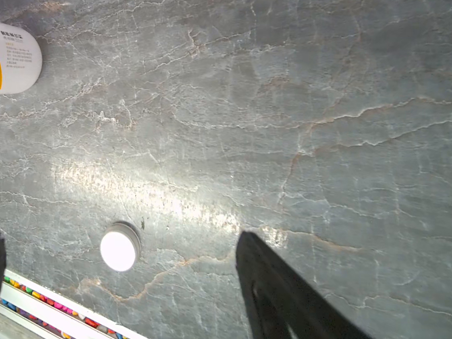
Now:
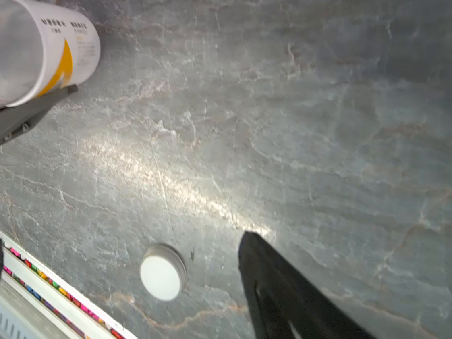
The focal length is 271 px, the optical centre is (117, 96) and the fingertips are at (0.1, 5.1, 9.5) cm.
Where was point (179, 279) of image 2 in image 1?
[134, 248]
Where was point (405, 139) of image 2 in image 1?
[278, 90]
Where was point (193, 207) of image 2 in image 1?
[138, 181]
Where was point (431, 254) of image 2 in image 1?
[310, 174]
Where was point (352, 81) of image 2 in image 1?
[236, 52]
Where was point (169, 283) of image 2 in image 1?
[125, 254]
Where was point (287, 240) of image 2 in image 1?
[212, 190]
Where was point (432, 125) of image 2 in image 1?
[292, 75]
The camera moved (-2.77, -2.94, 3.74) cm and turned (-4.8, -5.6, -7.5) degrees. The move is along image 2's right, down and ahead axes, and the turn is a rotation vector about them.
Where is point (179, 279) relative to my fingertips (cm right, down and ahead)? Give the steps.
Same point in image 1: (134, 248)
Lens distortion: small
Corrected for the turn = (134, 248) rotated by (4.8, 5.6, 7.5) degrees = (142, 223)
Parallax in y = 223 - 279 = -56 px
Pixels from centre = 223 - 96 = 127 px
Depth = (focal length * move down - pixels from centre * move ahead) / parallax = (271 * (-2.94) - 127 * 3.74) / (-56) = (-796.74 - 474.98) / (-56) = -1271.72 / (-56) = 22.7 cm
Right of the camera ≈ 5.2 cm
Down from the camera ≈ 14.3 cm
Offset = (right, down, depth) - fingertips = (5.2, 14.3, 22.7) - (0.1, 5.1, 9.5) = (5.1, 9.2, 13.2) cm
Would the fingertips close on that exact spot? no
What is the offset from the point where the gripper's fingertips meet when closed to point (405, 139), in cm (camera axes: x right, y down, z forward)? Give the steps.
Same point in image 1: (278, 90)
Lens distortion: small
Corrected for the turn = (278, 90) rotated by (4.8, 5.6, 7.5) degrees = (317, 90)
Parallax in x = 317 - 405 = -88 px
Pixels from centre = 317 - 117 = 200 px
Depth = (focal length * move right - pixels from centre * move ahead) / parallax = (271 * (-2.77) - 200 * 3.74) / (-88) = (-750.67 - 748) / (-88) = -1498.67 / (-88) = 17.0 cm
Right of the camera ≈ 18.1 cm
Down from the camera ≈ 2.5 cm
Offset = (right, down, depth) - fingertips = (18.1, 2.5, 17.0) - (0.1, 5.1, 9.5) = (18.0, -2.6, 7.5) cm
Would the fingertips close on that exact spot? no
